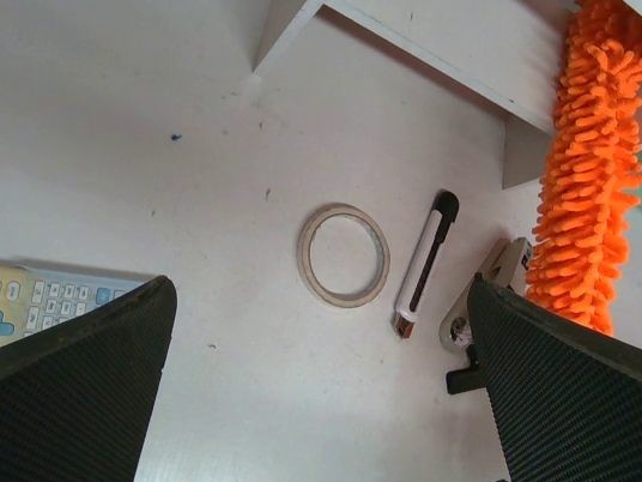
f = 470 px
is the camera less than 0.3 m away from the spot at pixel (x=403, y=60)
no
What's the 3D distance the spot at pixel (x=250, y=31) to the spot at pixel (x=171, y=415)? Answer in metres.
approximately 0.333 m
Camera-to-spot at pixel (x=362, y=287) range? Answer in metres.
approximately 0.437 m
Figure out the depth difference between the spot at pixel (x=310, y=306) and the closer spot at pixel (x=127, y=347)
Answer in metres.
approximately 0.293 m
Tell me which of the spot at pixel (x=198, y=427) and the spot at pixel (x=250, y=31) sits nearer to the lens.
the spot at pixel (x=198, y=427)
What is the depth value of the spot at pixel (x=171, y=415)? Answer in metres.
approximately 0.342 m
